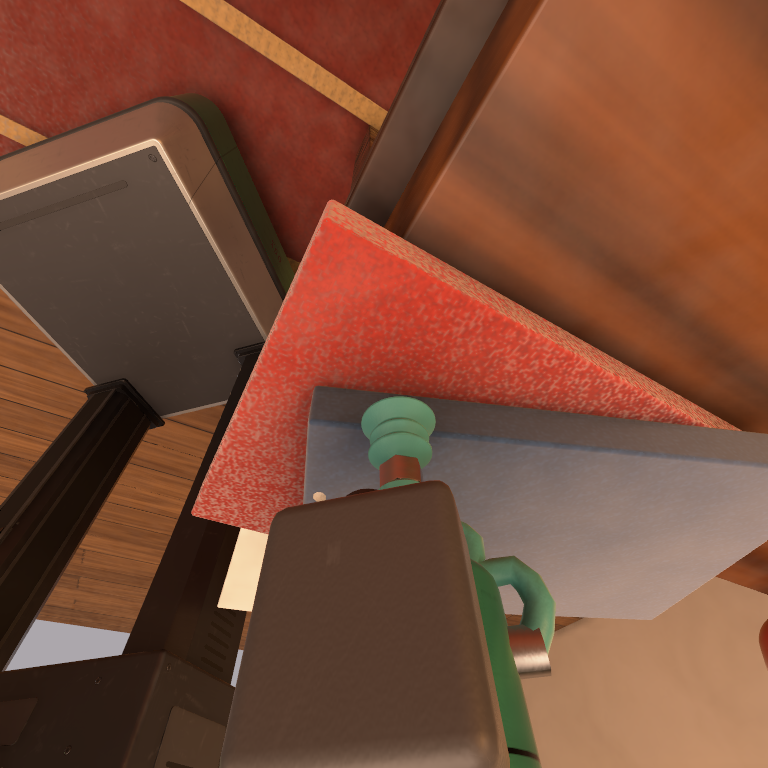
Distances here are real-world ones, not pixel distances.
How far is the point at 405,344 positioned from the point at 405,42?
0.782 meters

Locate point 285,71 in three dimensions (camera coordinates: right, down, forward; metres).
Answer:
(-0.174, -0.552, 0.705)

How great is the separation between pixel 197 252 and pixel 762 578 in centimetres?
81.8

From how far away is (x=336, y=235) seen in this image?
0.407 ft

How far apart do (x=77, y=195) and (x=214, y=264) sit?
21.0 centimetres

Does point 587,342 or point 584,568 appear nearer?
point 587,342

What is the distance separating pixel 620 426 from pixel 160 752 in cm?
41.6

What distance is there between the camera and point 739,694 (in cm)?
166.0

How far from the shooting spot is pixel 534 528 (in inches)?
7.64

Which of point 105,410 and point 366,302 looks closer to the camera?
point 366,302

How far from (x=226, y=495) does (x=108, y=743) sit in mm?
264

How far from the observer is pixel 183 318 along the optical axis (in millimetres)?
749

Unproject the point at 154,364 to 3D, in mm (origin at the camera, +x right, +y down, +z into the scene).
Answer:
(-468, -40, 815)

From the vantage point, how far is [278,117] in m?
0.748

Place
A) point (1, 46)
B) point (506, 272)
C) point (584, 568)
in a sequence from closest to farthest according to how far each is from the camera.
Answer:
point (506, 272), point (584, 568), point (1, 46)

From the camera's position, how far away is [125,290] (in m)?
0.711

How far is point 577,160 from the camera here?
0.137 meters

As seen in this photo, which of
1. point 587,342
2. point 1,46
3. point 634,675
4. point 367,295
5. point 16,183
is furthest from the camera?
point 634,675

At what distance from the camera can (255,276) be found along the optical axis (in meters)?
0.739

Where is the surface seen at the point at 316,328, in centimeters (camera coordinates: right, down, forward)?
(-2.5, -2.0, 14.5)

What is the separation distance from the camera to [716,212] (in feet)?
0.488
